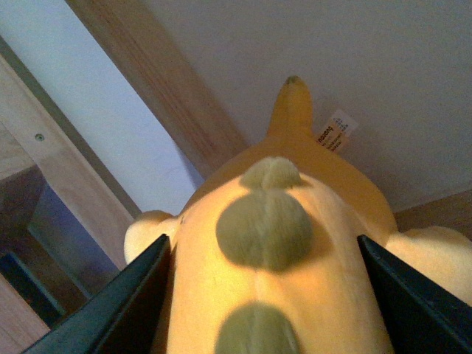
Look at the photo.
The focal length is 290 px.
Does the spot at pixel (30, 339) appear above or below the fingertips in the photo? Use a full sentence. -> In the photo, the spot at pixel (30, 339) is below the fingertips.
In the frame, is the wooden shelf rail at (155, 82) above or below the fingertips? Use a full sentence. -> In the frame, the wooden shelf rail at (155, 82) is above the fingertips.
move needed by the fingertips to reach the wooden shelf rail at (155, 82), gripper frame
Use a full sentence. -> For the jaws to reach the wooden shelf rail at (155, 82), they need to travel 3.3 in to the left, 0.4 in up and 8.3 in forward.
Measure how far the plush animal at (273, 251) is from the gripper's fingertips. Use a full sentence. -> The plush animal at (273, 251) is located 1.2 in from the end effector's fingertips.
